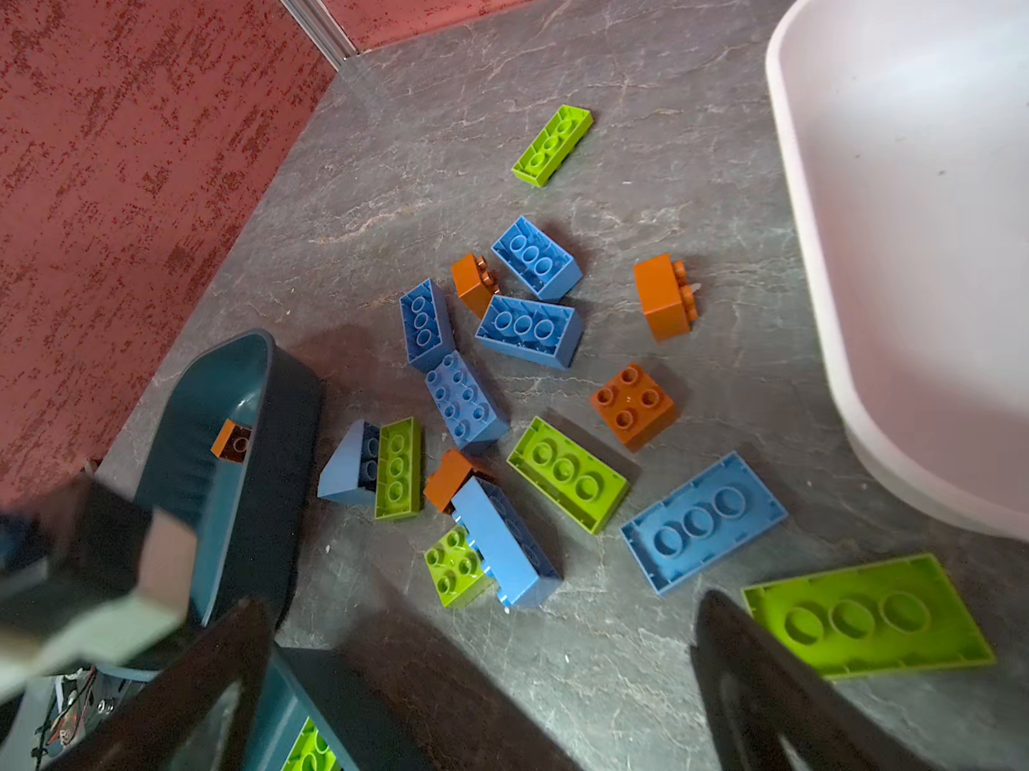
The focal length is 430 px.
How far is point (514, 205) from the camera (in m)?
0.360
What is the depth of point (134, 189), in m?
0.599
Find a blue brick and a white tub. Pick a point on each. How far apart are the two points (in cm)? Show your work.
Blue brick: at (721, 509), depth ≈ 19.6 cm
White tub: at (939, 100), depth ≈ 21.3 cm
Offset across the image ≈ 21.9 cm
Depth offset = 21.3 − 19.6 = 1.7 cm
Straight-line distance = √(offset across the image² + depth offset²) = √(21.9² + 1.7²) = 22.0 cm
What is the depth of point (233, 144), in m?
0.667
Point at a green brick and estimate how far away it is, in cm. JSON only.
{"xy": [871, 619], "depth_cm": 15.6}
